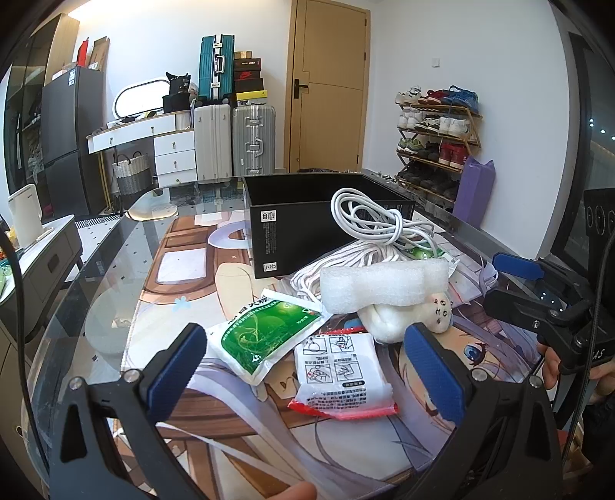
Where in the image can you see a cream plush toy? If something is missing from the image, reply "not visible". Answer: (404,319)
distance from camera to the printed mat @ (192,292) in mm? Digits only. If something is missing from the image, reply "not visible". Answer: 197
Can you estimate how far the black box @ (308,215) is from the point at (404,111) in mm? Digits only. If something is missing from the image, reply "not visible". Answer: 1814
